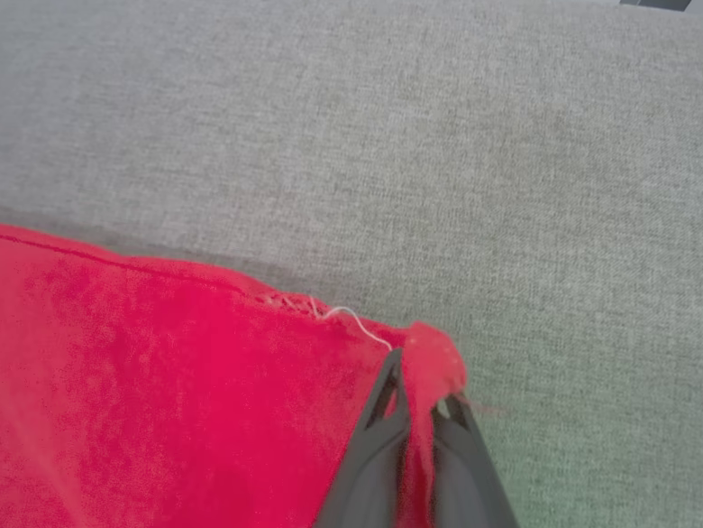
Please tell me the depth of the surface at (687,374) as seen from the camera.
133 mm
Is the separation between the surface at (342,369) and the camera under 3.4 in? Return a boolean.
False
